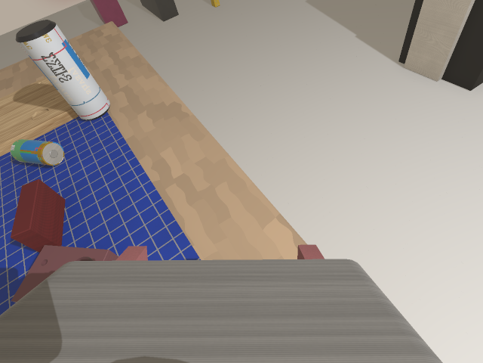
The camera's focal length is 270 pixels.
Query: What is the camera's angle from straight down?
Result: 39°
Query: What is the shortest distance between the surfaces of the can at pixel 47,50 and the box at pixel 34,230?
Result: 155 mm
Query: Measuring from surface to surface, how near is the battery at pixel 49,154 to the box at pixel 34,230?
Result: 67 mm
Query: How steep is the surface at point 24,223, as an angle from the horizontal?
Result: 0°
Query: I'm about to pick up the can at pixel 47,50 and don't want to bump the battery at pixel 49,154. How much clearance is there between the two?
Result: 67 mm
